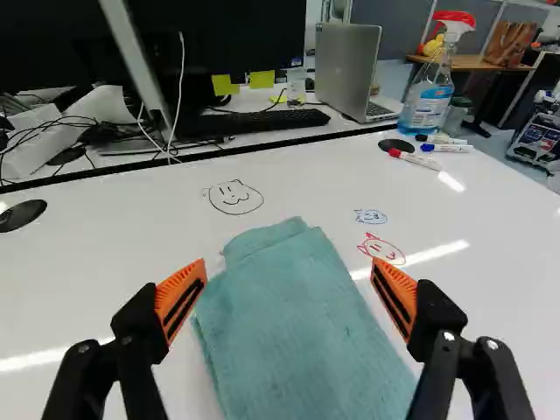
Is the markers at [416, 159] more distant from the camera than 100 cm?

no

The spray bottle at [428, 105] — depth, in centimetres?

~54.2 cm

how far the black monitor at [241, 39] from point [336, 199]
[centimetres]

~43.1 cm

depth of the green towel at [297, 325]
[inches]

~8.8 in

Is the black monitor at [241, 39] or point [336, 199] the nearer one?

point [336, 199]

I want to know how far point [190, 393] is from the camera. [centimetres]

~19.2 cm

